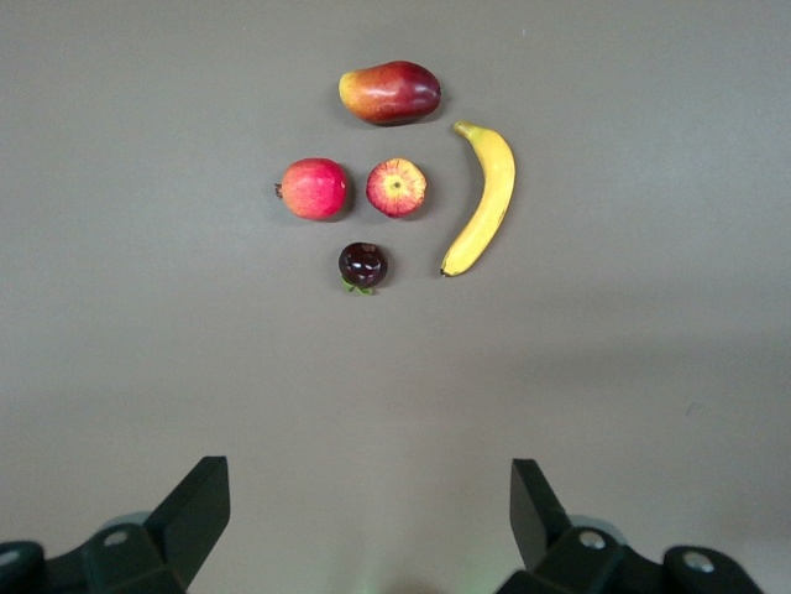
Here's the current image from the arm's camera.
1. Would the small dark purple fruit at <363, 260> make it through a 4 in-wide passage?
yes
2. The small dark purple fruit at <363, 260> — depth?
23.0 in
